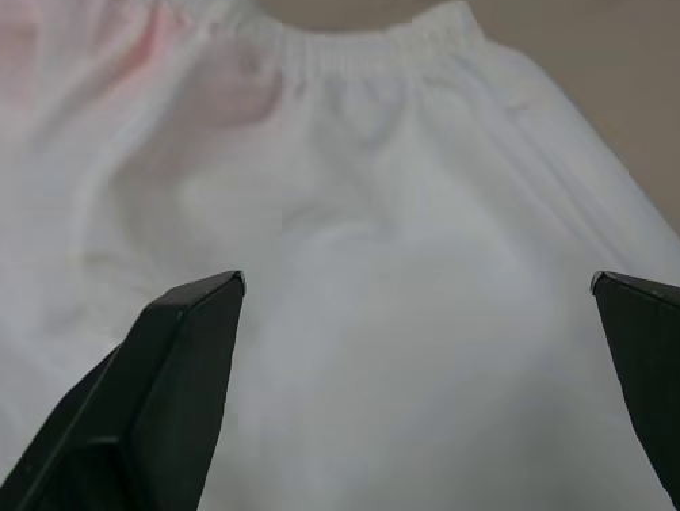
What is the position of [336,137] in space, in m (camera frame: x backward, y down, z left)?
(-0.229, -0.051, 0.001)

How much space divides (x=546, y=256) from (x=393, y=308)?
5.7cm

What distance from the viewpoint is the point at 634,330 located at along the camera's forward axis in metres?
0.087

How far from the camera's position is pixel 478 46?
0.834 ft

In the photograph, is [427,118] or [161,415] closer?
[161,415]

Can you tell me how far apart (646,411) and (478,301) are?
0.322 feet

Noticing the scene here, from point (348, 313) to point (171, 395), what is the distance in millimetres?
120

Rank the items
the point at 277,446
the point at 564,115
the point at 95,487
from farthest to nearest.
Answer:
1. the point at 564,115
2. the point at 277,446
3. the point at 95,487

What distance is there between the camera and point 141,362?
6.8 cm

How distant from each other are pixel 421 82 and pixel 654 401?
7.62 inches

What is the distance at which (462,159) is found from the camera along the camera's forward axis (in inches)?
8.52

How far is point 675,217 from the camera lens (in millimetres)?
184

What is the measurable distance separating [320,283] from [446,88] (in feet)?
0.367

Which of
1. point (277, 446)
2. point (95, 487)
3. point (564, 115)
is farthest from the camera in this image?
point (564, 115)

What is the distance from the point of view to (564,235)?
0.188m

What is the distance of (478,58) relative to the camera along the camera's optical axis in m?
0.249

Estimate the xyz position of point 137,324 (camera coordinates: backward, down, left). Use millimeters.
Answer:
(-75, 10, 28)

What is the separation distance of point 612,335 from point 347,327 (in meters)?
0.100

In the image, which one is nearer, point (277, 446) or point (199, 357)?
point (199, 357)

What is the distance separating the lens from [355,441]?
16.0 centimetres

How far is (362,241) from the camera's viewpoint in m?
0.201

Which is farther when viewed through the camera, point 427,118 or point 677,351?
point 427,118

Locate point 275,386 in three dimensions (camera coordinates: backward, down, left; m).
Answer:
(-0.173, 0.043, 0.021)
